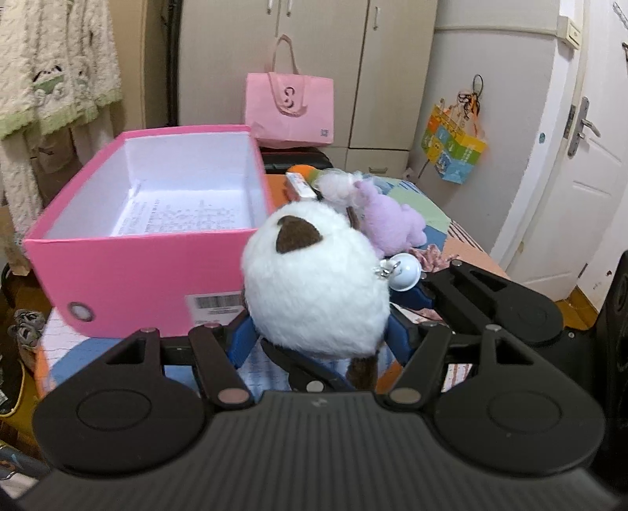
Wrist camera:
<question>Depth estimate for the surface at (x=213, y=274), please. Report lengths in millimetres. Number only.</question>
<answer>197</answer>
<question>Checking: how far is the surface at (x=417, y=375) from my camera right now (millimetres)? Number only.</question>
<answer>69</answer>
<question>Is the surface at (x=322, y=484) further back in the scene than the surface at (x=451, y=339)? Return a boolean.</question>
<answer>false</answer>
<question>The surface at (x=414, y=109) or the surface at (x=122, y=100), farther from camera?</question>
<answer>surface at (x=414, y=109)</answer>
